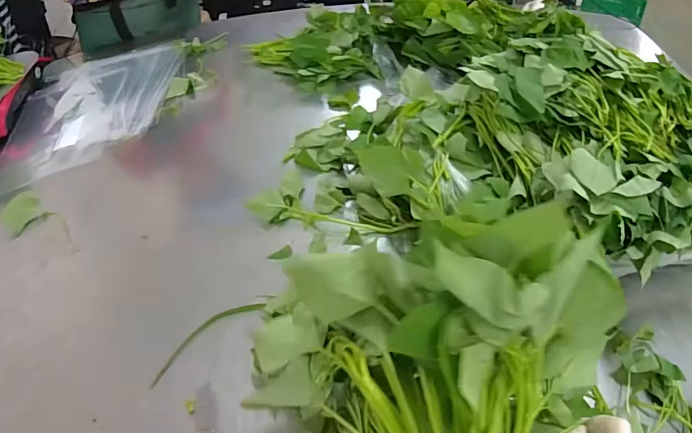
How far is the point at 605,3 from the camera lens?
293.1 centimetres

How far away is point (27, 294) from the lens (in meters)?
0.676

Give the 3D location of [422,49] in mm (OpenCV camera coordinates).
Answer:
(144, -339, 971)

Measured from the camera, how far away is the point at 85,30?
4.056 ft

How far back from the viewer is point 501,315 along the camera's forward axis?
0.244 m

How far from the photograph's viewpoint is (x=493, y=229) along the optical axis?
247mm

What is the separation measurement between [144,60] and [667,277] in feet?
3.888

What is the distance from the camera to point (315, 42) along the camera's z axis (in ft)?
3.348

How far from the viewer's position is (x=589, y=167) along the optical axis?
54.0 centimetres

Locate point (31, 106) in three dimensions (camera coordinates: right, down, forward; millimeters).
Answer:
(-809, -327, 1115)

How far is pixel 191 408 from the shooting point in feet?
1.738

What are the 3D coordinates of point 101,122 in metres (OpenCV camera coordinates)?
(-0.509, -0.218, 0.968)

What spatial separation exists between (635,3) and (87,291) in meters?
3.430

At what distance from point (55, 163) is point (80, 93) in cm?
28.4

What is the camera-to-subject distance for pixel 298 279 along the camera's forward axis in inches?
14.03
